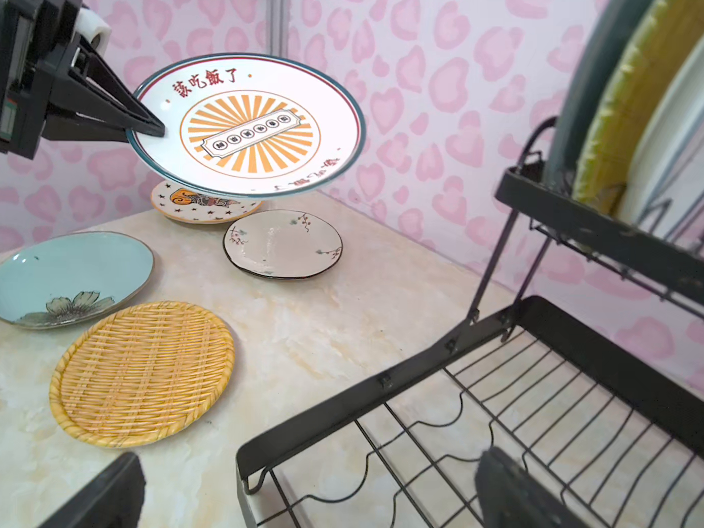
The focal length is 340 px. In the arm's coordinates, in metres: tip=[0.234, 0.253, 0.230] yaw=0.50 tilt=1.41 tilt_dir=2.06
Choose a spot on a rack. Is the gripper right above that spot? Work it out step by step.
Rack: pixel (578, 424)
Spot straight below the gripper: below the image
Error right in the image ~ 0.300 m
Error up in the image ~ 0.152 m
Image right, in the arm's axes = (cos(yaw), sin(yaw)) = (cos(0.50), sin(0.50)) = (0.878, 0.479)
Image up, in the arm's axes = (-sin(yaw), cos(yaw)) = (-0.479, 0.878)
Move = error right * image right + error up * image up = 0.300 * (0.878, 0.479) + 0.152 * (-0.479, 0.878) = (0.191, 0.277) m
New position = tip + move = (0.234, 0.253) + (0.191, 0.277) = (0.425, 0.530) m
Distance to move = sqrt(0.191**2 + 0.277**2) = 0.336 m
Lined up (within 0.02 m)? 0.336 >= 0.02, so no
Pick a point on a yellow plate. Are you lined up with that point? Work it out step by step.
Yellow plate: pixel (142, 374)
Spot straight below the gripper: below the image
Error right in the image ~ -0.159 m
Error up in the image ~ 0.196 m
Image right, in the arm's axes = (cos(yaw), sin(yaw)) = (cos(0.50), sin(0.50)) = (0.878, 0.479)
Image up, in the arm's axes = (-sin(yaw), cos(yaw)) = (-0.479, 0.878)
Move = error right * image right + error up * image up = -0.159 * (0.878, 0.479) + 0.196 * (-0.479, 0.878) = (-0.233, 0.096) m
New position = tip + move = (0.234, 0.253) + (-0.233, 0.096) = (0.001, 0.349) m
Distance to move = sqrt((-0.233)**2 + 0.096**2) = 0.252 m
Lined up (within 0.02 m)? 0.252 >= 0.02, so no
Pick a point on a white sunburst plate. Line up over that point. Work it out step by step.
White sunburst plate: pixel (264, 125)
Spot straight below the gripper: below the image
Error right in the image ~ -0.035 m
Error up in the image ~ 0.284 m
Image right, in the arm's axes = (cos(yaw), sin(yaw)) = (cos(0.50), sin(0.50)) = (0.878, 0.479)
Image up, in the arm's axes = (-sin(yaw), cos(yaw)) = (-0.479, 0.878)
Move = error right * image right + error up * image up = -0.035 * (0.878, 0.479) + 0.284 * (-0.479, 0.878) = (-0.167, 0.233) m
New position = tip + move = (0.234, 0.253) + (-0.167, 0.233) = (0.067, 0.486) m
Distance to move = sqrt((-0.167)**2 + 0.233**2) = 0.287 m
Already lined up (within 0.02 m)? 0.287 >= 0.02, so no
